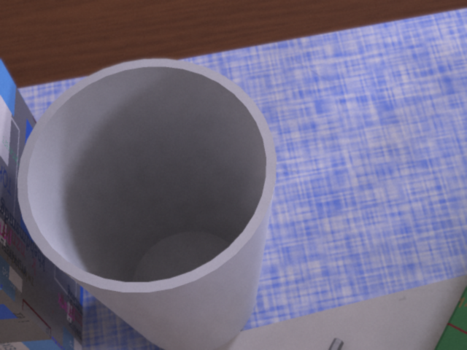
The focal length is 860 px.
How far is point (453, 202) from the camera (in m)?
0.365
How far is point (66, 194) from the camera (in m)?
0.286
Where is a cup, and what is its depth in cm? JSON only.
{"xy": [155, 197], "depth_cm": 33.5}
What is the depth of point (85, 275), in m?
0.242
